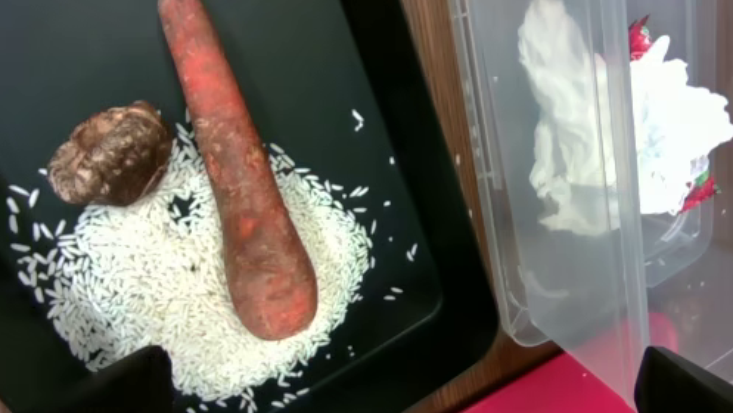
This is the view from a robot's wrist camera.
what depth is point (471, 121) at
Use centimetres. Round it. Estimated at 25 cm.
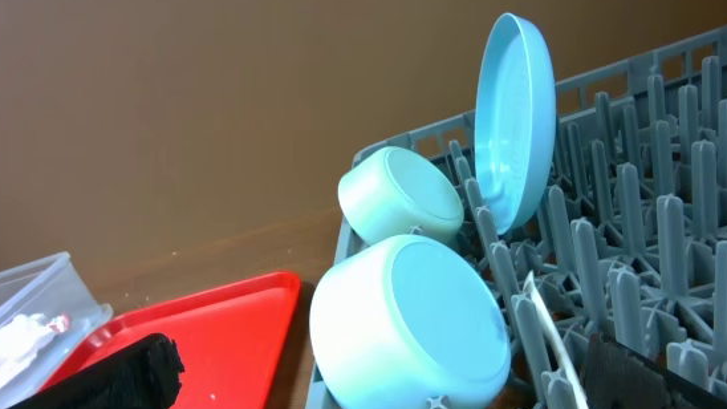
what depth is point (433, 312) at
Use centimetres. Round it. Estimated at 22 cm.
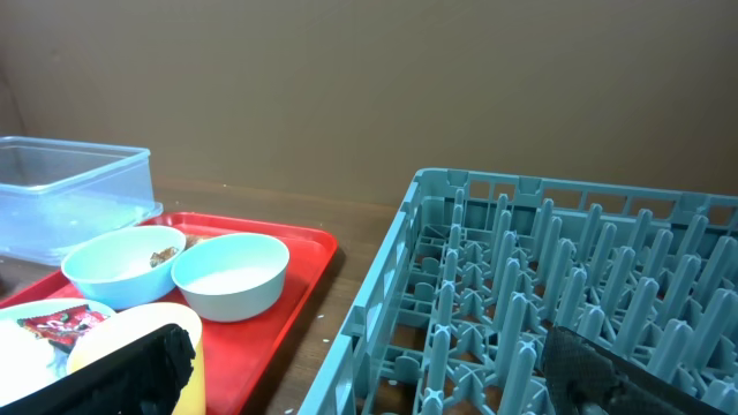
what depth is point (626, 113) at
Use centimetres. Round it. Estimated at 50 cm.
